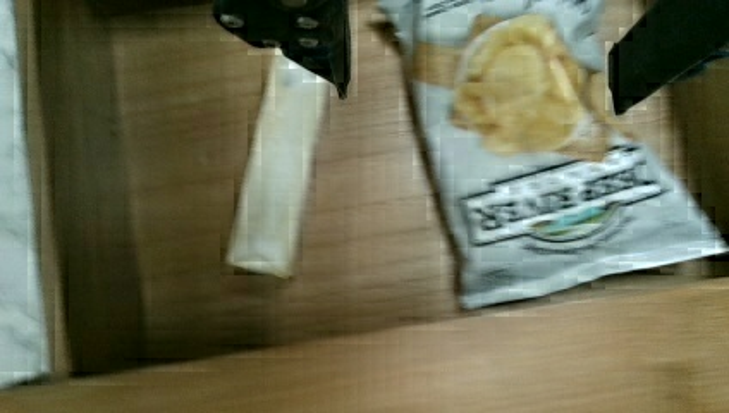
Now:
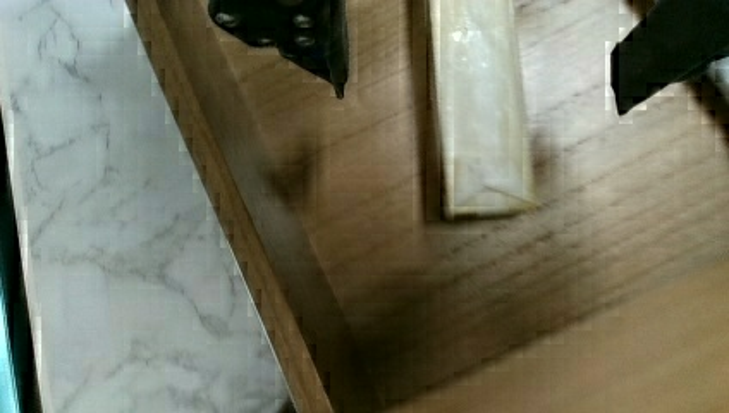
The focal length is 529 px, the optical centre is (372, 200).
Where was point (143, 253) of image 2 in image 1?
[20, 221]
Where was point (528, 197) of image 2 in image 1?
[283, 266]
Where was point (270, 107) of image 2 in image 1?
[142, 144]
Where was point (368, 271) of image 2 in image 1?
[172, 286]
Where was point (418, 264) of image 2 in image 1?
[210, 291]
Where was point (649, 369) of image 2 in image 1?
[243, 396]
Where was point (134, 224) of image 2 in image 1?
[20, 197]
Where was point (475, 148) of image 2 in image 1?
[257, 224]
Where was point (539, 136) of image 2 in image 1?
[326, 225]
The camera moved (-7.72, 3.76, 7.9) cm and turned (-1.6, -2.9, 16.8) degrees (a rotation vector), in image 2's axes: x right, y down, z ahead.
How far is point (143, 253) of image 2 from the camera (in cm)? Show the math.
Same point in image 1: (20, 221)
Lens distortion: small
Without the rotation = (20, 221) rotated by (1.6, 2.9, -16.8) degrees = (76, 300)
Disparity in x = 76 - 143 = -67 px
Pixels from centre = 76 - 372 = -296 px
Depth = (focal length * move right - pixels from centre * move ahead) / disparity = (529 * (-7.72) - (-296) * 7.9) / (-67) = (-4083.88 - (-2338.4)) / (-67) = -1745.48 / (-67) = 26.1 cm
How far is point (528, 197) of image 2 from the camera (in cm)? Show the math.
Same point in image 1: (283, 266)
Lens distortion: small
Without the rotation = (283, 266) rotated by (1.6, 2.9, -16.8) degrees = (331, 270)
Disparity in x = 331 - 528 = -197 px
Pixels from centre = 331 - 372 = -41 px
Depth = (focal length * move right - pixels from centre * move ahead) / disparity = (529 * (-7.72) - (-41) * 7.9) / (-197) = (-4083.88 - (-323.9)) / (-197) = -3759.98 / (-197) = 19.1 cm
